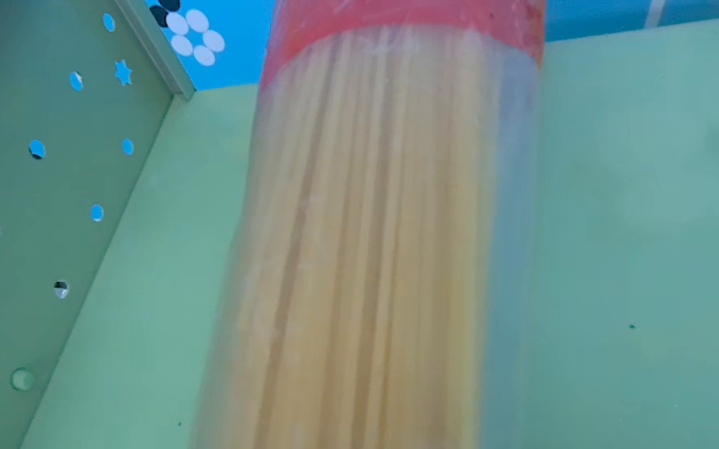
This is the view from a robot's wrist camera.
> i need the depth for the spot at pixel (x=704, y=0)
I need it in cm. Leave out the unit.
27.9
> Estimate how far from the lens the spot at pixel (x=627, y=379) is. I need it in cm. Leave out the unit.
12.5
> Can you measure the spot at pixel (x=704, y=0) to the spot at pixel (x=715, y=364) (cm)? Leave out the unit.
21.4
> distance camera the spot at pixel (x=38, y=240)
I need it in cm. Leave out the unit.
16.3
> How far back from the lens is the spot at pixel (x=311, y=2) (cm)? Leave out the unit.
11.5
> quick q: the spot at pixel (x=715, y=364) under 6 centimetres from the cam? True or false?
false
